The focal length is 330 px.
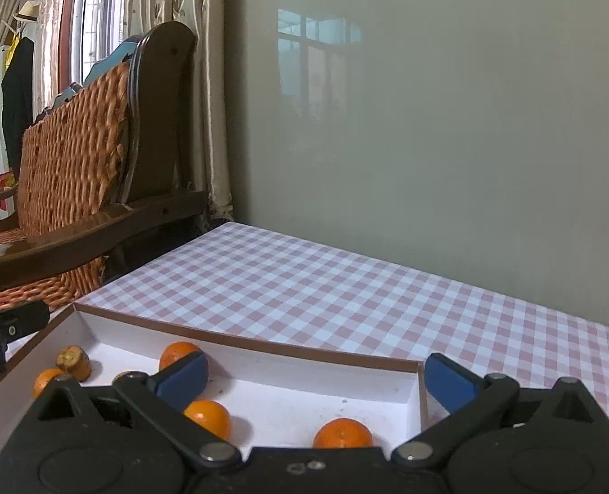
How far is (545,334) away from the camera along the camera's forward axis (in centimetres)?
28.4

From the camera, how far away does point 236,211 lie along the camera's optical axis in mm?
675

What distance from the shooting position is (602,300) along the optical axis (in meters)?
0.31

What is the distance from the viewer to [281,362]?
0.763 ft

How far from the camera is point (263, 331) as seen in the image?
31.8 centimetres

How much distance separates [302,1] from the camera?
434 millimetres

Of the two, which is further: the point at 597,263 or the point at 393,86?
the point at 393,86

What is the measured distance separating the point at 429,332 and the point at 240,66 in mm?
543

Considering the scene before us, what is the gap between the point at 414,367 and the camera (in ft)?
0.69

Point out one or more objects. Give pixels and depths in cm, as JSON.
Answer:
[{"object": "checked tabletop", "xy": [326, 286], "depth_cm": 39.5}]

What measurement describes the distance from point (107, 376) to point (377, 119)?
0.45 metres

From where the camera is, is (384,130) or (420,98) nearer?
(420,98)

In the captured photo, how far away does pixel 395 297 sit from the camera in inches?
14.51

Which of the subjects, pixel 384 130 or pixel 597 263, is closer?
pixel 597 263

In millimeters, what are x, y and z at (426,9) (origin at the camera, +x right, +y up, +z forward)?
(154, 319, 339)

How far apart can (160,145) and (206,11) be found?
0.27 meters

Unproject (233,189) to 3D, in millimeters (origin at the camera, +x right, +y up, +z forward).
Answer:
(-143, 116, 661)

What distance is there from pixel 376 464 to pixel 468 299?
1.173ft
